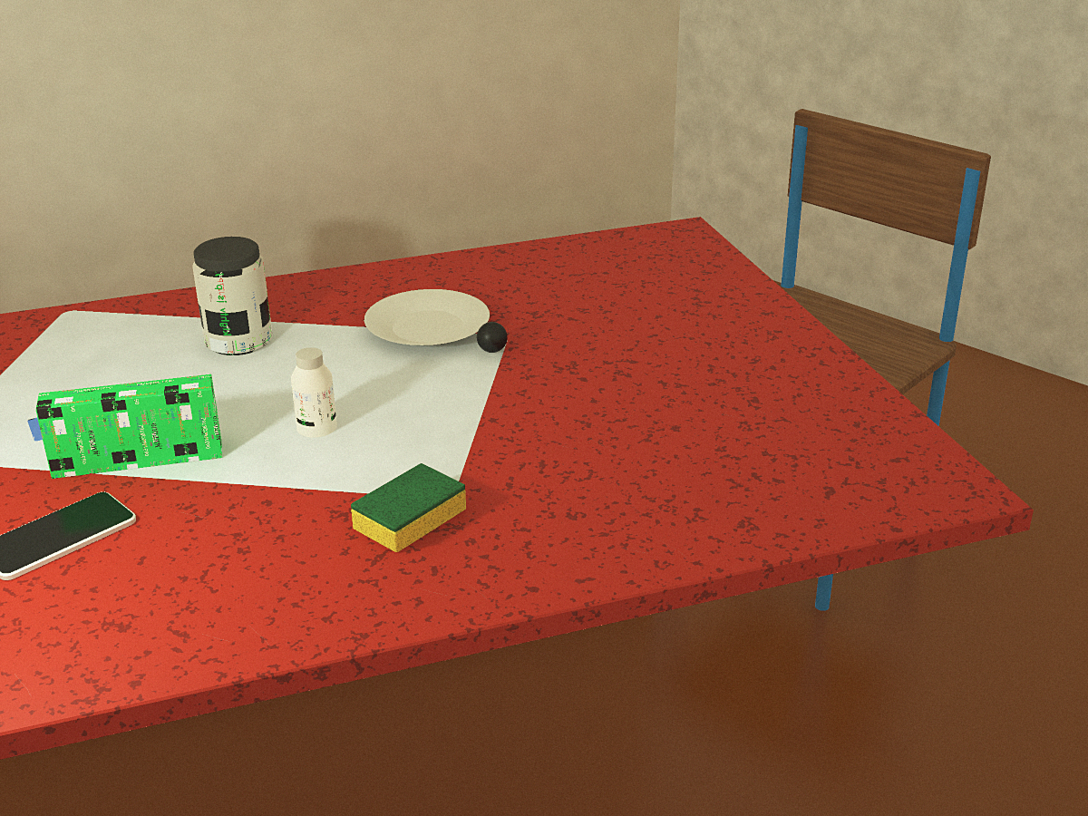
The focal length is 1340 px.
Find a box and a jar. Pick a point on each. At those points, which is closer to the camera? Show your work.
Box: pixel (130, 425), depth ~ 146.8 cm
Jar: pixel (232, 296), depth ~ 167.8 cm
Depths: 146.8 < 167.8
Answer: box
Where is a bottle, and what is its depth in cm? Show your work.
Position in the image: (313, 394)
Edge pixels: (308, 347), (318, 436)
Apparent size = sqrt((318 - 308)**2 + (436 - 347)**2) = 90 px
Actual size ~ 10.5 cm
Distance from the camera = focal length * actual size / apparent size = 1340 * 10.5 / 90 = 156.3 cm
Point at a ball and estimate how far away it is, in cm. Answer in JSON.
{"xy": [491, 336], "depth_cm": 170.2}
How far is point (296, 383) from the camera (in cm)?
152.1
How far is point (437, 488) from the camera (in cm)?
140.1
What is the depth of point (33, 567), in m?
1.334
